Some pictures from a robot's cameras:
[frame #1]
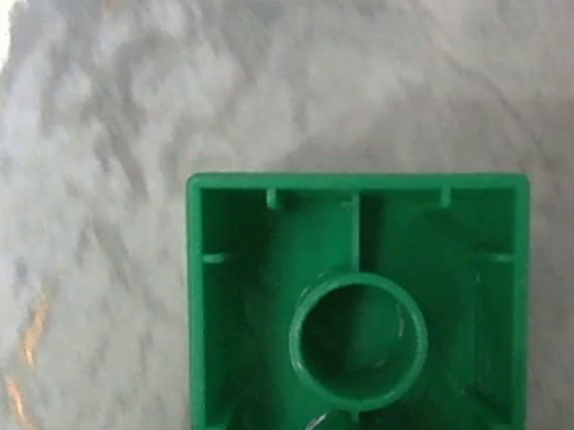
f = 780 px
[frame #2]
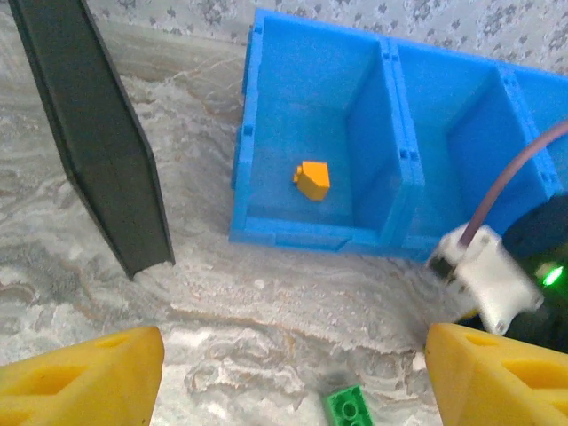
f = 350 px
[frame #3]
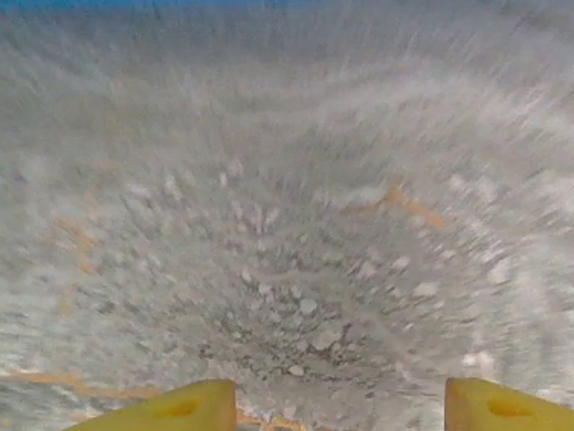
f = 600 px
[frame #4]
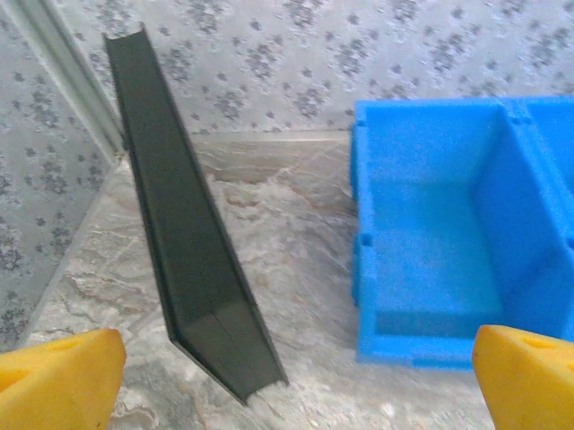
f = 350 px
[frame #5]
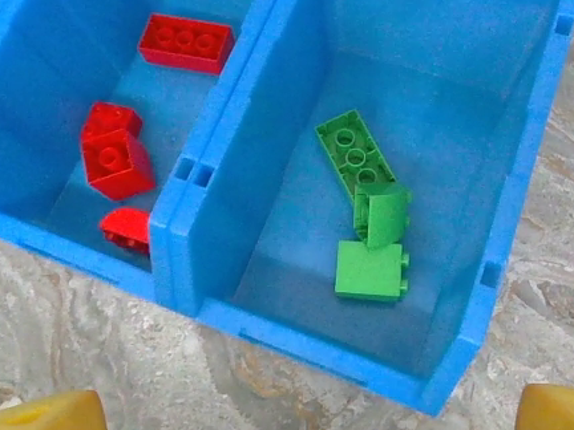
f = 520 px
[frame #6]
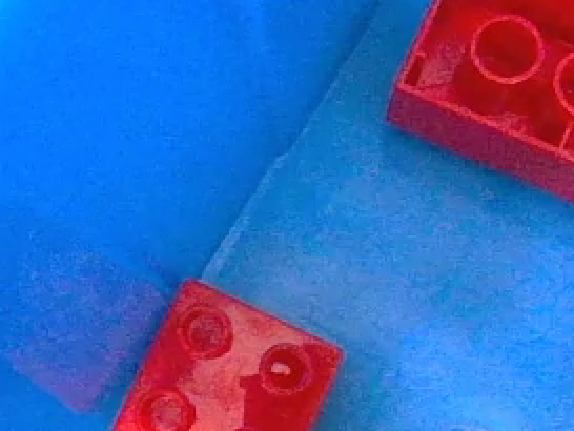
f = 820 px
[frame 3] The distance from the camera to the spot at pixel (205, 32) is 12 cm.
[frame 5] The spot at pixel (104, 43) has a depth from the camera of 38 cm.
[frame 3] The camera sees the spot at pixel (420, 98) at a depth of 12 cm.
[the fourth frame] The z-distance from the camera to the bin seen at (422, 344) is 27 cm.
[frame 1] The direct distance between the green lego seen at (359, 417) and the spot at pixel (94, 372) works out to 4 cm.
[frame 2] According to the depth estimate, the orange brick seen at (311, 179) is 38 cm from the camera.
